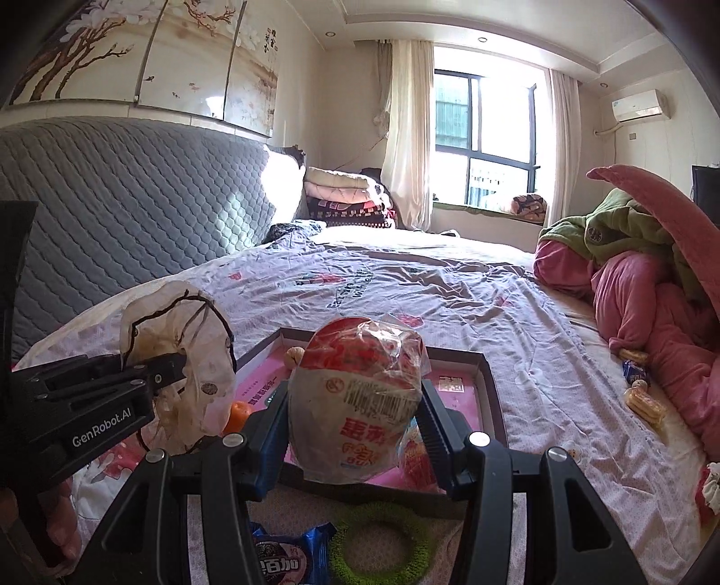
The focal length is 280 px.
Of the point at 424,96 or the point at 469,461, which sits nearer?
the point at 469,461

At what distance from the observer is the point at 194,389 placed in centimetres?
12.9

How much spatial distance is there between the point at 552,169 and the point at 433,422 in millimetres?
3240

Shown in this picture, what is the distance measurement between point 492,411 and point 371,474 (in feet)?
0.705

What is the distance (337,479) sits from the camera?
0.291 ft

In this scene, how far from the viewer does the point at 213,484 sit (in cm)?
5.2

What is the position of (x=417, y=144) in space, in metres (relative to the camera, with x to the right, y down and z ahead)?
(0.570, -1.617, 2.223)

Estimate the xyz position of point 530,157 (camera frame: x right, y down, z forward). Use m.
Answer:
(2.251, -2.047, 2.629)

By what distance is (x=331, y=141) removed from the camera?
246.2 centimetres

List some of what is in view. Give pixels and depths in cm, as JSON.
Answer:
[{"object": "noodle packet", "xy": [355, 404], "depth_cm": 8.7}]

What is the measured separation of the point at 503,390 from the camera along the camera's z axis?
311mm

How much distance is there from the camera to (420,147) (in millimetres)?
2232

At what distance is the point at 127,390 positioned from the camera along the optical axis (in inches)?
3.13

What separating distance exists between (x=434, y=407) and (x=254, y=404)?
0.253 meters

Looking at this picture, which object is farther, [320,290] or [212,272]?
[212,272]

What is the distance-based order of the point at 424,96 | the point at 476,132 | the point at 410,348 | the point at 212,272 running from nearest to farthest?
the point at 410,348
the point at 212,272
the point at 424,96
the point at 476,132

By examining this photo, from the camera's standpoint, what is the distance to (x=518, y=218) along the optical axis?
2425mm

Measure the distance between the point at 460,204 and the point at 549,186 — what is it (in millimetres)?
1092
